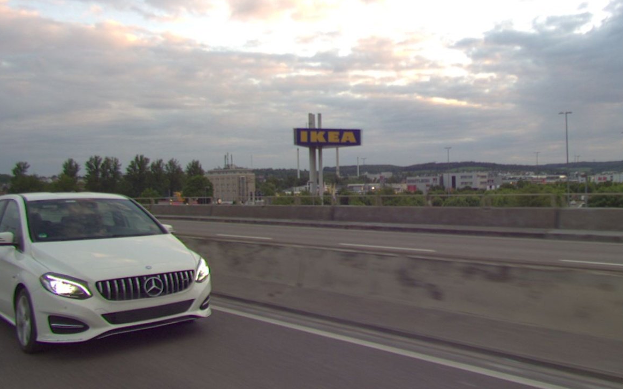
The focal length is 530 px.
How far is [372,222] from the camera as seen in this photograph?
64.2 feet

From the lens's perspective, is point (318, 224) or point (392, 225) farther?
point (318, 224)

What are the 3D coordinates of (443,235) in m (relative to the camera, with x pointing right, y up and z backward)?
(4.09, -1.23, -16.14)

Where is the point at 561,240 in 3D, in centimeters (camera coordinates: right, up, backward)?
(655, -118, -1328)

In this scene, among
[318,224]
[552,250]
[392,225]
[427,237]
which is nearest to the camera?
[552,250]

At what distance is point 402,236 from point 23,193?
1064cm

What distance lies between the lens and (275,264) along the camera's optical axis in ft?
27.1

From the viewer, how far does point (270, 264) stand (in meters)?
8.36

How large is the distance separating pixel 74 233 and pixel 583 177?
126ft

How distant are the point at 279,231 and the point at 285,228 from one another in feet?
4.06

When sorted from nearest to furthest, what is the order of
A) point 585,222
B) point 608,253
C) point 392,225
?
point 608,253 < point 585,222 < point 392,225

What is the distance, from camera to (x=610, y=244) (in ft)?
38.2

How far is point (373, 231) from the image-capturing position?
1855cm

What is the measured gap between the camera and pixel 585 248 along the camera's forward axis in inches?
440

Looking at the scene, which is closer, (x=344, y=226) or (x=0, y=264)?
(x=0, y=264)

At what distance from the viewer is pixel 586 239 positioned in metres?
12.9

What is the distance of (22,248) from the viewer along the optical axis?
6582mm

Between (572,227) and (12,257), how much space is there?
12736 mm

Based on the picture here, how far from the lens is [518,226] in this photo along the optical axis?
1504 centimetres

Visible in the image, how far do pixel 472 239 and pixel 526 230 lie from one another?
1.70 m

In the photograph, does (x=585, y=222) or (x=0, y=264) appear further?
(x=585, y=222)

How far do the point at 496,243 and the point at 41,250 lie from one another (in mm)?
9907

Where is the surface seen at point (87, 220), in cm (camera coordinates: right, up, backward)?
(-338, -39, -873)
